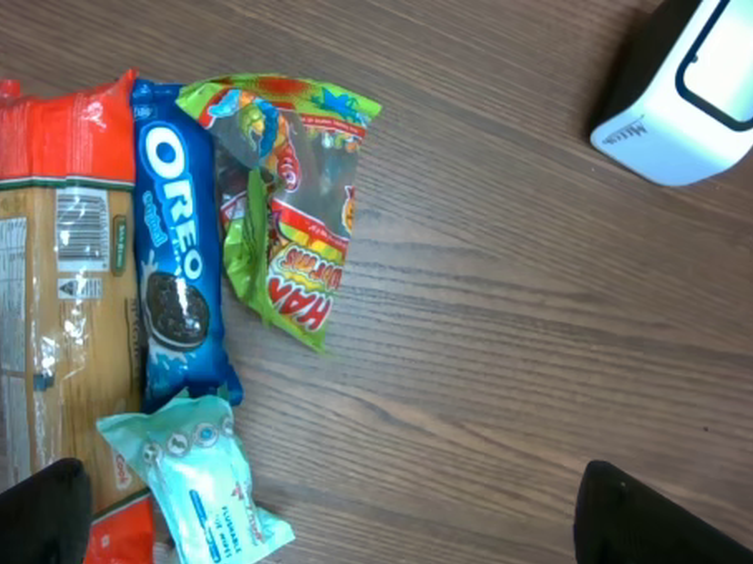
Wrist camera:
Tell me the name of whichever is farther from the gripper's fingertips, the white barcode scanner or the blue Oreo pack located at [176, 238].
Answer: the white barcode scanner
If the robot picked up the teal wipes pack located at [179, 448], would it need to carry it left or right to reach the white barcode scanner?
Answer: right
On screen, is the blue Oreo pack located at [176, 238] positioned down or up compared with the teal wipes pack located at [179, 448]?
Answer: up
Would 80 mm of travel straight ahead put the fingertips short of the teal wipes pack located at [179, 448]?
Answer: yes
